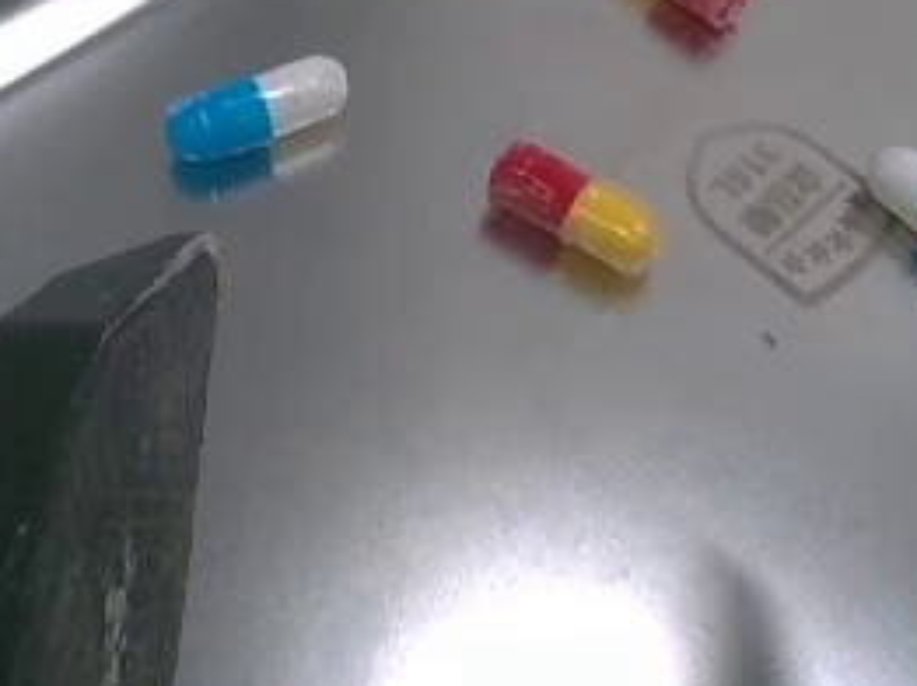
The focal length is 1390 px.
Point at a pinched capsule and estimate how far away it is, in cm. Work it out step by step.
Location: (537, 183)
Opposite edges: (494, 166), (657, 248)
Apparent span = √((657 − 494)² + (248 − 166)²) = 182 px
Actual span ≈ 2.0 cm
Distance from the camera = focal length × actual span / apparent span = 1390 × 2.0 / 182 = 15.3 cm
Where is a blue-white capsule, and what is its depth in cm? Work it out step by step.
Location: (246, 113)
Opposite edges: (168, 142), (343, 81)
Apparent span = √((343 − 168)² + (142 − 81)²) = 185 px
Actual span ≈ 2.1 cm
Distance from the camera = focal length × actual span / apparent span = 1390 × 2.1 / 185 = 15.8 cm
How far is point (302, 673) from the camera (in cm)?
11.8
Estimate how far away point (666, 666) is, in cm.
12.2
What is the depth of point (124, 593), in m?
0.077
